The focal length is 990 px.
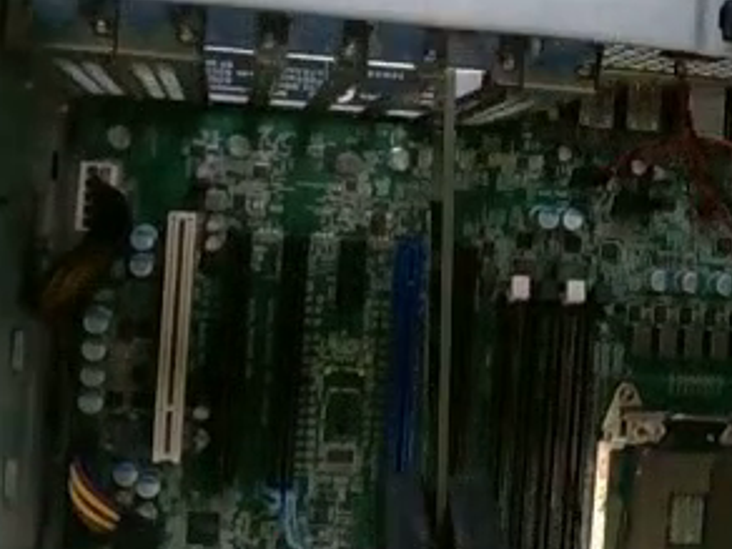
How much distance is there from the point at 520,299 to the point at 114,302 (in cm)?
14.5

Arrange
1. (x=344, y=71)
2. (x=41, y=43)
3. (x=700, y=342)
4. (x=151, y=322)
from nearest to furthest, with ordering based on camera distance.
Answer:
(x=41, y=43) → (x=344, y=71) → (x=151, y=322) → (x=700, y=342)

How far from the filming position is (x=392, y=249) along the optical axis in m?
0.363

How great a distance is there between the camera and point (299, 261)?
1.157 ft

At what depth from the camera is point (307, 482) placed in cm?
36.3

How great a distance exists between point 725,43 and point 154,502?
0.806 feet

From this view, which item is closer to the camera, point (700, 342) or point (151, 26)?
point (151, 26)

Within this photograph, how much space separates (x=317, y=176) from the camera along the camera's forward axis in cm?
35.8

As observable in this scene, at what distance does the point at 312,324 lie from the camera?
1.184 ft

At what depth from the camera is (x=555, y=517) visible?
378 millimetres

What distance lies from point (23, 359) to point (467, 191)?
16.6 cm

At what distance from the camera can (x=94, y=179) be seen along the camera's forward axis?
0.324 m

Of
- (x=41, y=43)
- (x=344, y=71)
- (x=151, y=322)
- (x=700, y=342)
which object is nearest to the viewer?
(x=41, y=43)

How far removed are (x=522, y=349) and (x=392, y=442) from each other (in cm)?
5.9

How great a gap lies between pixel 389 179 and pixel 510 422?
0.331ft

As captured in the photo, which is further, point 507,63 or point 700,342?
point 700,342

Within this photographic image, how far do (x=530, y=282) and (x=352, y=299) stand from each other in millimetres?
66

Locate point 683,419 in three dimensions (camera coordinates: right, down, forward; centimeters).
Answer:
(12.2, 5.6, 38.4)

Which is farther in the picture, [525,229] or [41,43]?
[525,229]

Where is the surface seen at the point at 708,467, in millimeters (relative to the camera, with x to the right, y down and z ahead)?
(132, 74, 387)

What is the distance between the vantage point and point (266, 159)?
1.164ft

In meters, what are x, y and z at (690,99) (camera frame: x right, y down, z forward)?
(0.117, -0.063, 0.354)

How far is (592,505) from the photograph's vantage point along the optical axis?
0.381 metres
